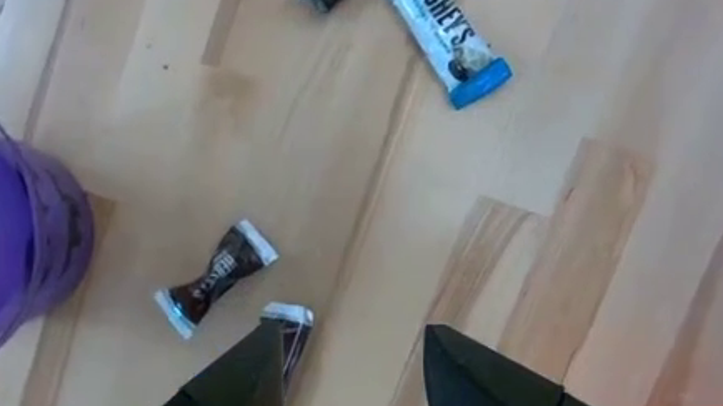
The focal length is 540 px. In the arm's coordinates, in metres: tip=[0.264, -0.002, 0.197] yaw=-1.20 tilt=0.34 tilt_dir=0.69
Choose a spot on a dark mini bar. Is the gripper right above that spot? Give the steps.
Dark mini bar: pixel (215, 275)
Going straight down, the gripper lands at: (365, 277)
Offset right in the image ≈ -0.083 m
Offset up in the image ≈ 0.002 m
Image right, in the arm's axes = (cos(yaw), sin(yaw)) = (cos(-1.20), sin(-1.20)) = (0.362, -0.932)
Image up, in the arm's axes = (-sin(yaw), cos(yaw)) = (0.932, 0.362)
Move = offset right * image right + offset up * image up = -0.083 * (0.362, -0.932) + 0.002 * (0.932, 0.362) = (-0.028, 0.078) m
Goal = tip + move = (0.264, -0.002) + (-0.028, 0.078) = (0.236, 0.076) m
Length of the move = sqrt((-0.028)^2 + 0.078^2) = 0.083 m
Lined up (within 0.02 m)? 0.083 >= 0.02, so no
